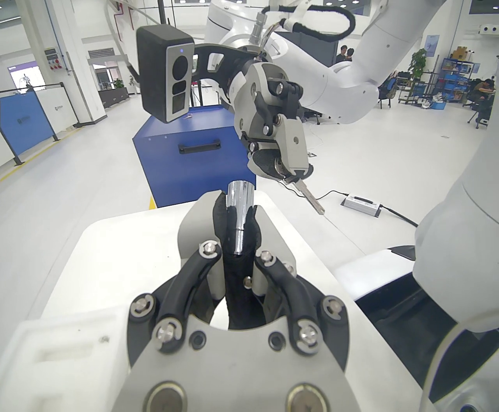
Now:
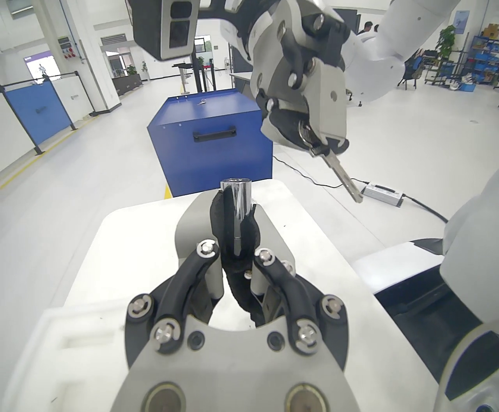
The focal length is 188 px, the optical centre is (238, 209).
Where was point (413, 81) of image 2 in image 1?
[387, 100]
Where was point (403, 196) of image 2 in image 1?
[380, 206]
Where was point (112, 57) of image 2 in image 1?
[99, 70]
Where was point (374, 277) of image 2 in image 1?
[355, 284]
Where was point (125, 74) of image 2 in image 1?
[112, 87]
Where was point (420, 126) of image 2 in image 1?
[395, 142]
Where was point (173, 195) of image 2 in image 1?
[157, 205]
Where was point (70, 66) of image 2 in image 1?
[55, 77]
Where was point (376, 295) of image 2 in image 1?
[356, 301]
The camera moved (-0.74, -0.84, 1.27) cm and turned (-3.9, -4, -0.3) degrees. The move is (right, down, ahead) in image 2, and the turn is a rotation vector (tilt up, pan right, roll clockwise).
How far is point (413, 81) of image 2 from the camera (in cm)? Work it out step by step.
In image 1: (387, 100)
Lens distortion: too large to triangulate
Estimated depth ~ 474.1 cm
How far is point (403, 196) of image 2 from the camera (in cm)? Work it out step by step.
In image 1: (380, 206)
Lens distortion: too large to triangulate
Estimated depth ~ 139.2 cm
